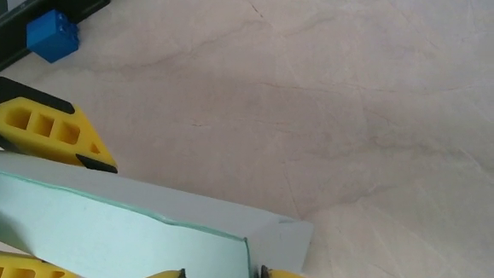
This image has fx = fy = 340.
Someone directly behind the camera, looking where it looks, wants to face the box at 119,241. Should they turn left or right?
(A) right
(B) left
B

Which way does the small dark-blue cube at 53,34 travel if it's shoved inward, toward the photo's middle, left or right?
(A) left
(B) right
B

